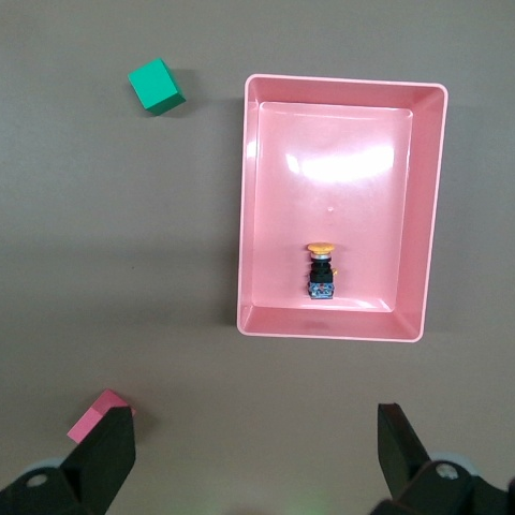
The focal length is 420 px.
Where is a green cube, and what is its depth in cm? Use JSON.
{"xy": [158, 91], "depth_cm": 53.1}
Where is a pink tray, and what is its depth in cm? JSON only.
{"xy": [341, 155], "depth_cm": 59.4}
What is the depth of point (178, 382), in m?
0.65
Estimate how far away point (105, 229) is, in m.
0.61
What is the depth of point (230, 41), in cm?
56.8
